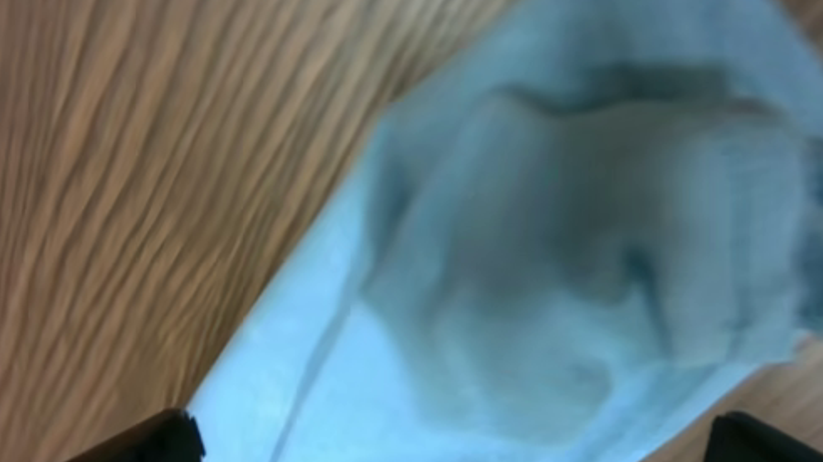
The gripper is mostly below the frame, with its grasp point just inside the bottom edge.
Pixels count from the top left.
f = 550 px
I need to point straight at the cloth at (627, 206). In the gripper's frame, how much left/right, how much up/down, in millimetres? Move the gripper 36 mm right and 31 mm up.
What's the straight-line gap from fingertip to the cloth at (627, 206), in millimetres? 57 mm away.
